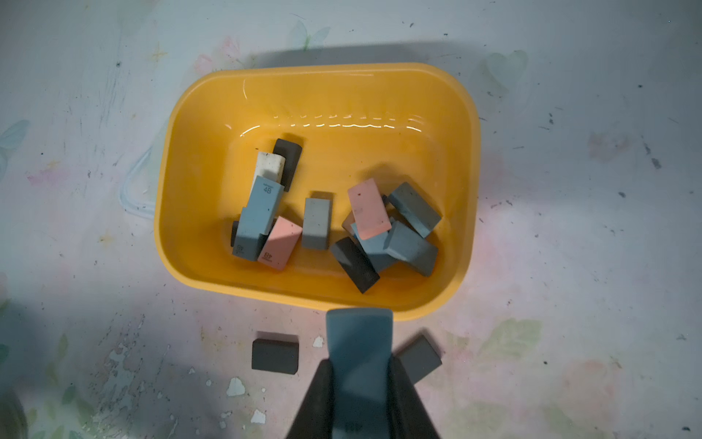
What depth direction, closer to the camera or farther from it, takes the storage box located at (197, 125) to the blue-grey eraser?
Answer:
Closer
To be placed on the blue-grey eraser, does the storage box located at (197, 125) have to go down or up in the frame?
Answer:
Down
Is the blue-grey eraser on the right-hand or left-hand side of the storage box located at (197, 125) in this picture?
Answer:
Right
